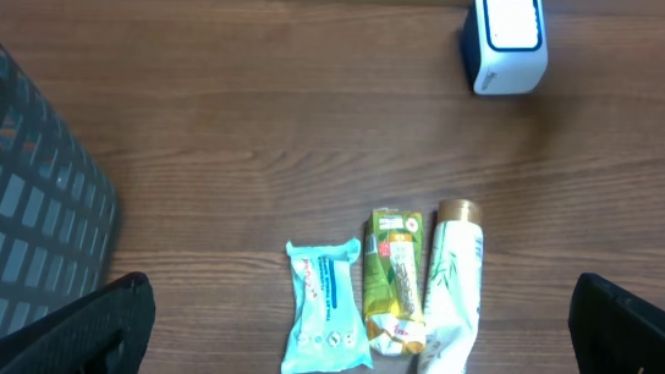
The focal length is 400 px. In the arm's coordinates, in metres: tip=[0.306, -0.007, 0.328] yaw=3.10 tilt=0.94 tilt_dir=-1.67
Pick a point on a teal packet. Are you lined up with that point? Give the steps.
Teal packet: pixel (326, 348)
Spot straight below the gripper: (327, 344)
Error right in the image ≈ 0.000 m
Error up in the image ≈ -0.004 m
Image right, in the arm's axes = (cos(yaw), sin(yaw)) = (cos(3.10), sin(3.10)) = (-0.999, 0.042)
Image up, in the arm's axes = (-sin(yaw), cos(yaw)) = (-0.042, -0.999)
Move = error right × image right + error up × image up = 0.000 × (-0.999, 0.042) + (-0.004) × (-0.042, -0.999) = (0.000, 0.004) m
Goal = tip + move = (0.306, -0.007) + (0.000, 0.004) = (0.306, -0.003) m
Length of the move = √(0.000² + 0.004²) = 0.004 m
Lined up (within 0.02 m)? 0.004 < 0.02, so yes
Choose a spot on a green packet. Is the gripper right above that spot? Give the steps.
Green packet: pixel (395, 227)
Spot straight below the gripper: (327, 344)
Error right in the image ≈ 0.065 m
Error up in the image ≈ 0.106 m
Image right, in the arm's axes = (cos(yaw), sin(yaw)) = (cos(3.10), sin(3.10)) = (-0.999, 0.042)
Image up, in the arm's axes = (-sin(yaw), cos(yaw)) = (-0.042, -0.999)
Move = error right × image right + error up × image up = 0.065 × (-0.999, 0.042) + 0.106 × (-0.042, -0.999) = (-0.069, -0.103) m
Goal = tip + move = (0.306, -0.007) + (-0.069, -0.103) = (0.237, -0.110) m
Length of the move = √((-0.069)² + (-0.103)²) = 0.124 m
Lined up (within 0.02 m)? 0.124 ≥ 0.02, so no
